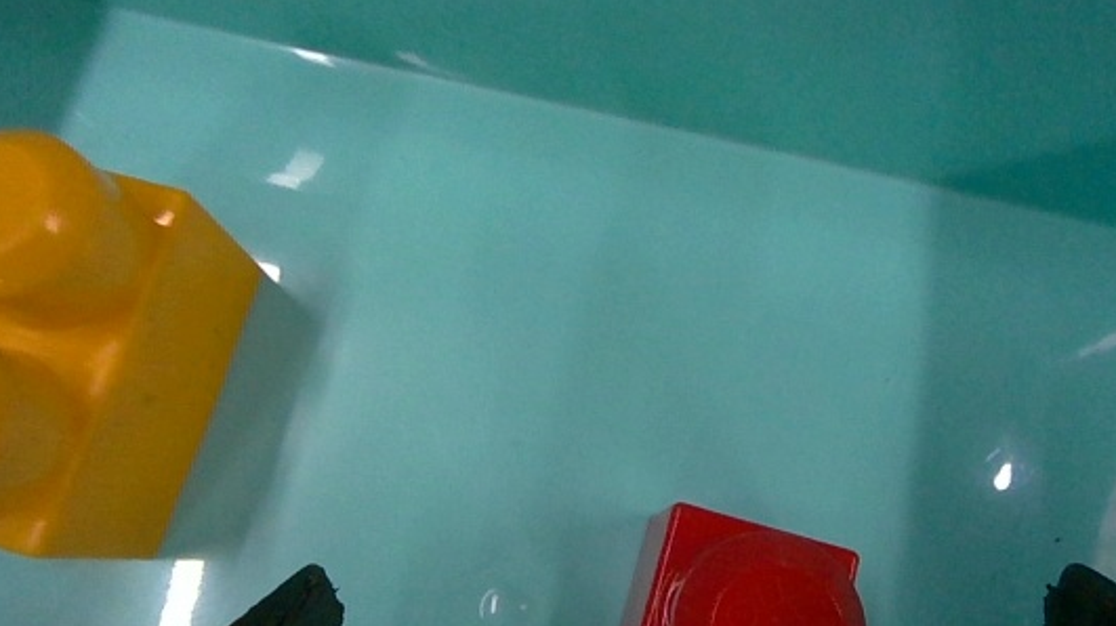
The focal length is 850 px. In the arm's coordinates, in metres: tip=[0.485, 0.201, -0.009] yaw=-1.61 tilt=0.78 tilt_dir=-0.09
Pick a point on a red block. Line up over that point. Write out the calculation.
Red block: at (749, 624)
Spot straight below the gripper: (660, 577)
Gap right in the image ~ 0.010 m
Gap up in the image ~ -0.006 m
Image right, in the arm's axes = (cos(yaw), sin(yaw)) = (cos(-1.61), sin(-1.61)) = (-0.039, -0.999)
Image up, in the arm's axes = (-sin(yaw), cos(yaw)) = (0.999, -0.039)
Move = gap right * image right + gap up * image up = 0.010 * (-0.039, -0.999) + (-0.006) * (0.999, -0.039) = (-0.006, -0.010) m
Target = tip + move = (0.485, 0.201) + (-0.006, -0.010) = (0.479, 0.191) m
Distance to move = sqrt((-0.006)**2 + (-0.010)**2) = 0.012 m
Lined up to begin with (within 0.02 m)? 0.012 < 0.02, so yes
